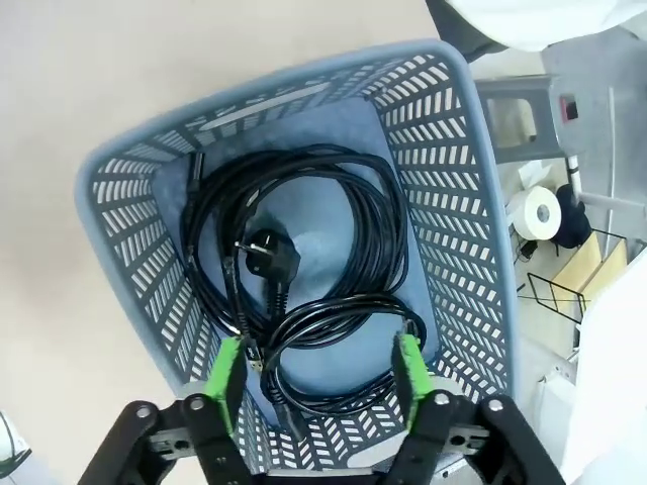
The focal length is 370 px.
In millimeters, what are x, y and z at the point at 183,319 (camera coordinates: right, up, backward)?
(-95, -47, -234)

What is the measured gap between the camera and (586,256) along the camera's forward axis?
1.416 metres

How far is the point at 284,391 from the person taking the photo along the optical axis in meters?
0.314

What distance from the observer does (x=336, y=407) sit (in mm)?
338

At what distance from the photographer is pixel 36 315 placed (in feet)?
0.871

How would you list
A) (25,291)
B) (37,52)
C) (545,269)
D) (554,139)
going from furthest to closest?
(545,269) → (554,139) → (25,291) → (37,52)

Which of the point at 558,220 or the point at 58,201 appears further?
the point at 558,220

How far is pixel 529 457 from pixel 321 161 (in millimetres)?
237

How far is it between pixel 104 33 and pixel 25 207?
16.4 cm

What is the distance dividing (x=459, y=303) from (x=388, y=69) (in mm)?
199

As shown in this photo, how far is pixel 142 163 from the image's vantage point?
208 mm

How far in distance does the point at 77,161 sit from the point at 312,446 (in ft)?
1.088

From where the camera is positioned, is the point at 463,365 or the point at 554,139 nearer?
the point at 463,365

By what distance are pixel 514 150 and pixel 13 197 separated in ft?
4.391

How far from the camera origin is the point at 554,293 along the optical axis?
1447 millimetres

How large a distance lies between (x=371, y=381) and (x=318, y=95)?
277mm

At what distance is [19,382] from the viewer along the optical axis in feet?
0.890

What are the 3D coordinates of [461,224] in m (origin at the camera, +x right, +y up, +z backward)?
(0.099, 0.018, -0.250)

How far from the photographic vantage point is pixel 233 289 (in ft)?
0.933

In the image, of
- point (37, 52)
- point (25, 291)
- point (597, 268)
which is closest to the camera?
point (37, 52)

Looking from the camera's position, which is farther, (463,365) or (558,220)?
(558,220)

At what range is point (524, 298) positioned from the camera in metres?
1.537

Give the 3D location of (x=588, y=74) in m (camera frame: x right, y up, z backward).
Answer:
(1.445, 0.960, -1.446)
